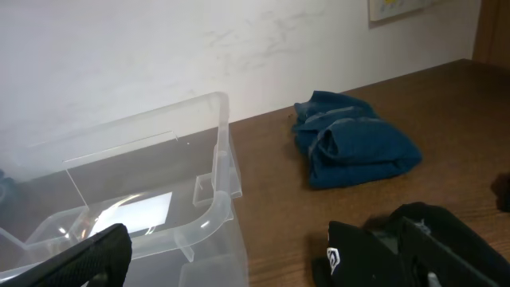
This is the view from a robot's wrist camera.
How far must the jaws travel forward to reach the level of the container at [140, 171]? Use cm. Number only.
=> 31.8
Do I correct left or right to get aligned with the container at [140, 171]?
=> left
